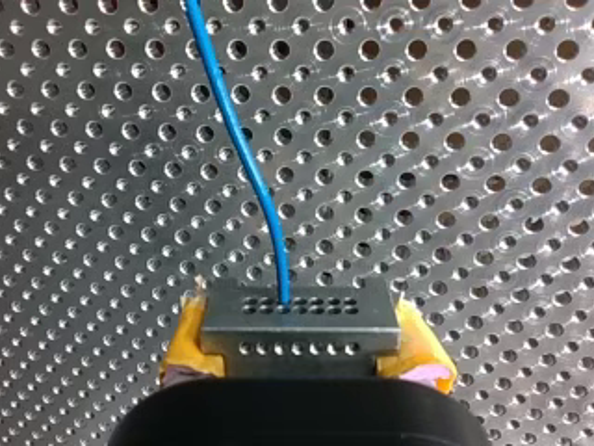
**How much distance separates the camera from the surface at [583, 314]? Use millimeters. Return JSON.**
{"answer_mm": 288}

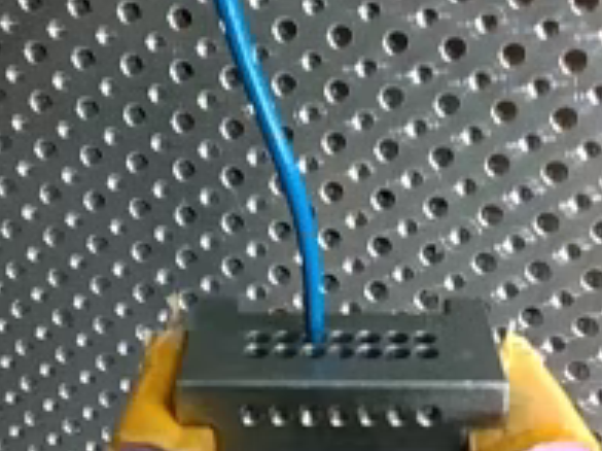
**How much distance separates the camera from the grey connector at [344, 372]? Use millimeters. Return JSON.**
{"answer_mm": 114}

